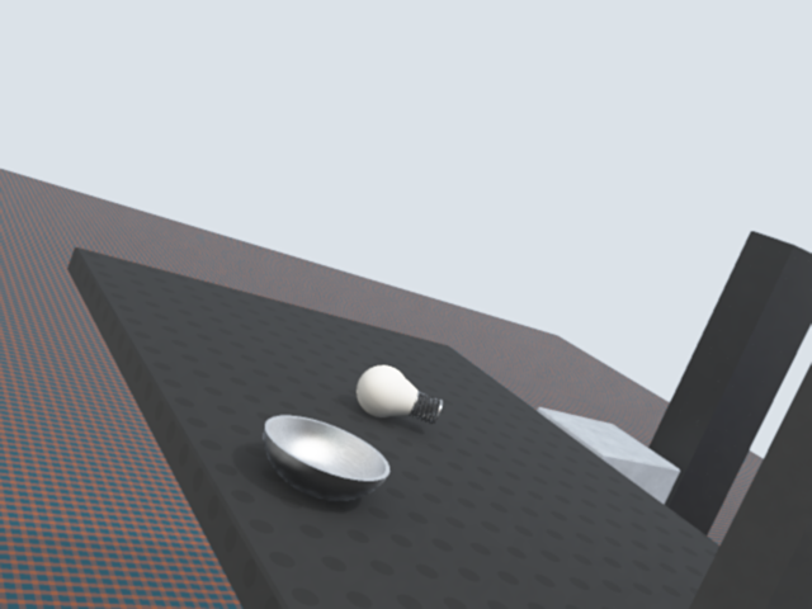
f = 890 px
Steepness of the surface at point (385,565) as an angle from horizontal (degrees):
0
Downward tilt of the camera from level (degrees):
9
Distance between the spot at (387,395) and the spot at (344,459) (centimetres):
15.8
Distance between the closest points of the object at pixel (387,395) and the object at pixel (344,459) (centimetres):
14.4
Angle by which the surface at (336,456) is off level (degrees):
50
